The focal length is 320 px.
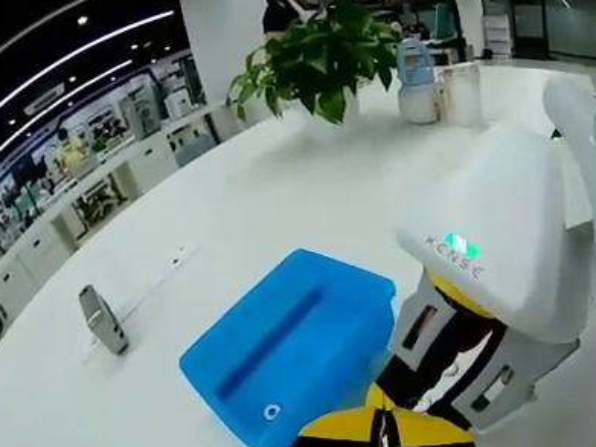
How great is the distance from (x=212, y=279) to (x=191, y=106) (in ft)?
10.746

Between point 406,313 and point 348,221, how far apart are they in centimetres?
28.5

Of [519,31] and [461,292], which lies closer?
[461,292]

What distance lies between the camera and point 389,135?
0.677m

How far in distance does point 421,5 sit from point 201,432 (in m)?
6.376

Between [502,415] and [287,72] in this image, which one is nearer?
[502,415]

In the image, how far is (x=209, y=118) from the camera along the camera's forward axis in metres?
3.525

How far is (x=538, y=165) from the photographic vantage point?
6.3 centimetres

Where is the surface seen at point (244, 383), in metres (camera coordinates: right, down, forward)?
(-0.057, 0.145, 0.271)

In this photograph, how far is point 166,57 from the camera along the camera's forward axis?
4293 millimetres

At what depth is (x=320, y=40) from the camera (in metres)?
0.563

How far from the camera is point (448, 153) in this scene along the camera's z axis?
522 mm

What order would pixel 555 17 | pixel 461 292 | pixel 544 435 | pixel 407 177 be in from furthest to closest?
pixel 555 17 → pixel 407 177 → pixel 544 435 → pixel 461 292

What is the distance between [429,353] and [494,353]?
3.5cm

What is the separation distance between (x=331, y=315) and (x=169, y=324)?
226 millimetres

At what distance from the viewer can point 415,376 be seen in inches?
5.69

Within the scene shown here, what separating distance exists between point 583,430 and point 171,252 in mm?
610

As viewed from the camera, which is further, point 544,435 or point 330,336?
point 330,336

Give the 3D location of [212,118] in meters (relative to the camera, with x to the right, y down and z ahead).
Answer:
(-1.038, -1.198, 3.502)

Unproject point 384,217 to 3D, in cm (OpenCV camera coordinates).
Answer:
(11.6, -0.8, 41.7)

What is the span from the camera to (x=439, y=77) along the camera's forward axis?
0.634 metres

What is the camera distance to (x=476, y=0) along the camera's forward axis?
166.07 inches

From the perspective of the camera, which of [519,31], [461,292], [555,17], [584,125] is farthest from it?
[519,31]
